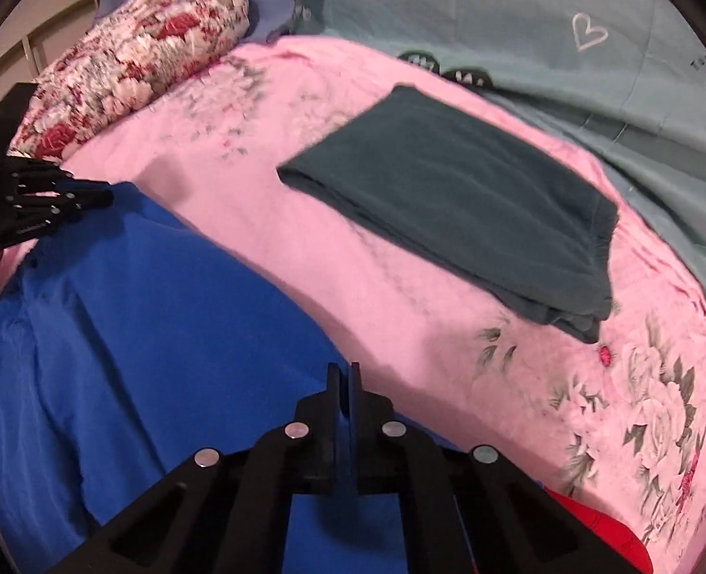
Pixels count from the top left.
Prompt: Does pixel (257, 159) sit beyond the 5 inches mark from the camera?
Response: Yes.

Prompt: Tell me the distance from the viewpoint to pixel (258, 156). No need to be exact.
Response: Around 10 inches.

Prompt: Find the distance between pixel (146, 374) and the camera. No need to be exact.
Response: Around 5 inches.

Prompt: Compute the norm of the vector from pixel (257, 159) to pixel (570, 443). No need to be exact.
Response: Around 13 inches.

